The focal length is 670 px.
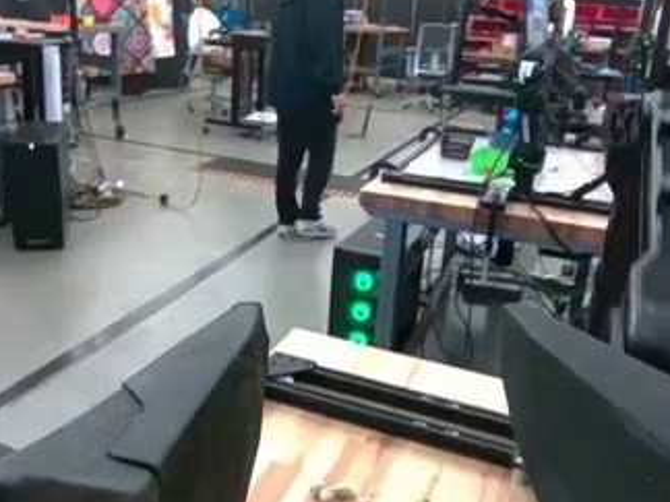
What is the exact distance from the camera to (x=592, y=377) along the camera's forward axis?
0.079 meters

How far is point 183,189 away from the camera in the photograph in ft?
16.090

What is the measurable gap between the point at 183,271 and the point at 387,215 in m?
1.903

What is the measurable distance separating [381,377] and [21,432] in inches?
67.29

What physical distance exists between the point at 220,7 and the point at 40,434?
476.8cm

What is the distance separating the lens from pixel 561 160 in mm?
2255

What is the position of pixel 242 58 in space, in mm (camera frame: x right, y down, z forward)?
(-880, -1842, 6332)

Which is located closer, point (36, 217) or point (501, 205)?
point (501, 205)

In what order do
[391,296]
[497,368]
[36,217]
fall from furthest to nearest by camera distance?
[36,217] > [497,368] > [391,296]

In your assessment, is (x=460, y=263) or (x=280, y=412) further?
(x=460, y=263)

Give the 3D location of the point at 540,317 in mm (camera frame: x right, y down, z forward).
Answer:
(30, 10, 98)

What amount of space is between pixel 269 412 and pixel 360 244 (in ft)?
5.514

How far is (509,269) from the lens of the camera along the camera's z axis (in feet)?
9.638

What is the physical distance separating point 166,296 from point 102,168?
7.947 ft

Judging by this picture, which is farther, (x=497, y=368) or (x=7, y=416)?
(x=497, y=368)

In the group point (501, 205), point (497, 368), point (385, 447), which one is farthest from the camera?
point (497, 368)

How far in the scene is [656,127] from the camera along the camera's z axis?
435 millimetres

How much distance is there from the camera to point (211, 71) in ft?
21.580

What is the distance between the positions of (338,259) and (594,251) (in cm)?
102.4

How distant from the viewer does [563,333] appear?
9.2cm

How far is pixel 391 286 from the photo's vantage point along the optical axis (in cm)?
213.0

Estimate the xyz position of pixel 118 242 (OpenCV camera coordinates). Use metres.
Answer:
(-1.237, -0.049, 3.827)

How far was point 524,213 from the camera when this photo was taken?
174.3 centimetres
